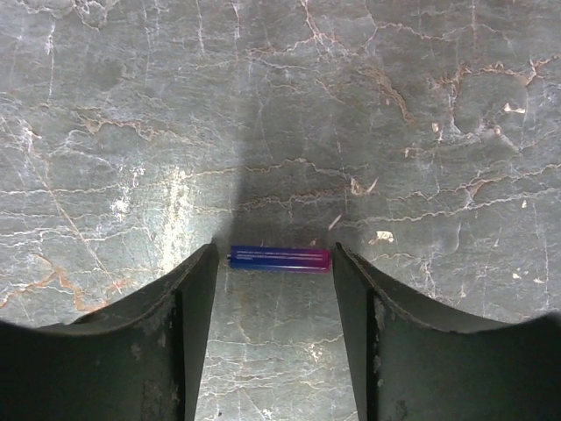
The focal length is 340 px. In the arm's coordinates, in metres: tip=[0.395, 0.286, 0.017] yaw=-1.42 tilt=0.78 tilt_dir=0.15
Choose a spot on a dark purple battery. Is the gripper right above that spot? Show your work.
Dark purple battery: pixel (250, 258)
Where the gripper would land: (273, 252)
Gap right in the image ≈ -0.010 m
Gap up in the image ≈ -0.001 m
Image right, in the arm's axes = (cos(yaw), sin(yaw)) = (cos(-1.42), sin(-1.42)) = (0.150, -0.989)
Image up, in the arm's axes = (-sin(yaw), cos(yaw)) = (0.989, 0.150)
Move = gap right * image right + gap up * image up = -0.010 * (0.150, -0.989) + (-0.001) * (0.989, 0.150) = (-0.002, 0.010) m
New position = tip + move = (0.395, 0.286) + (-0.002, 0.010) = (0.393, 0.296) m
Distance to move = sqrt((-0.002)^2 + 0.010^2) = 0.010 m
Lined up (within 0.02 m)? 0.010 < 0.02, so yes
